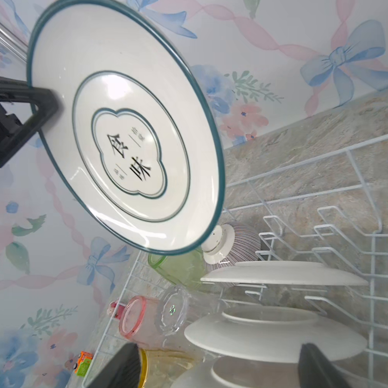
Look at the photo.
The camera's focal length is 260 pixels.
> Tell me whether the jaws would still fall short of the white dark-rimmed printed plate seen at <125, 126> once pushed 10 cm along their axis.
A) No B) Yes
B
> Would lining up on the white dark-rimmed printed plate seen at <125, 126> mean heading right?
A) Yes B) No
B
